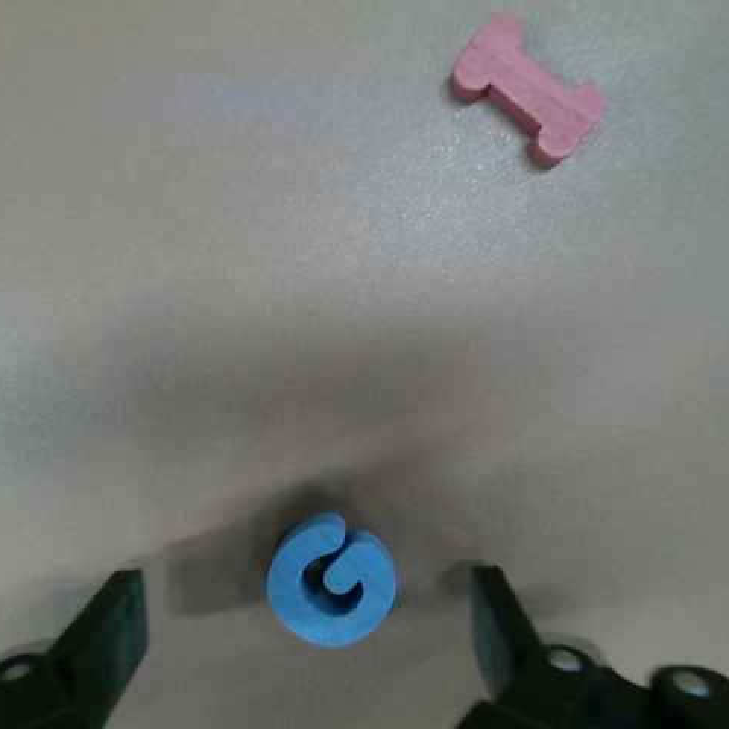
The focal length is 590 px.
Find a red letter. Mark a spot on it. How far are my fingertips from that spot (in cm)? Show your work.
Where the fingertips would meet: pixel (309, 580), depth: about 16.4 cm
Red letter: pixel (530, 85), depth: about 12.7 cm
Ahead = object depth - fingertip depth = 12.7 - 16.4 = -3.7 cm
Right of the fingertips: about 5.1 cm
Down from the fingertips: about -12.1 cm
Distance = sqrt(ahead^2 + right^2 + down^2) = sqrt((-3.7)^2 + 5.1^2 + (-12.1)^2) = 13.6 cm
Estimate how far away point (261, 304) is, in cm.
14.4
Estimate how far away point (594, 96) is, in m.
0.127
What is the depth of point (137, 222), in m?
0.143
